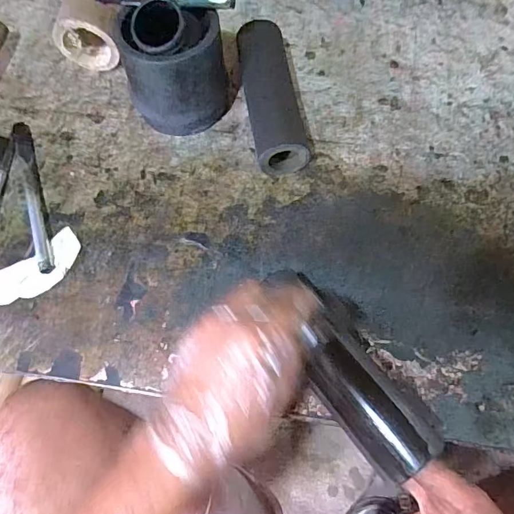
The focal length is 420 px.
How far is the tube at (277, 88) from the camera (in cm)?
46.5
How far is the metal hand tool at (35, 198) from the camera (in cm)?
43.6
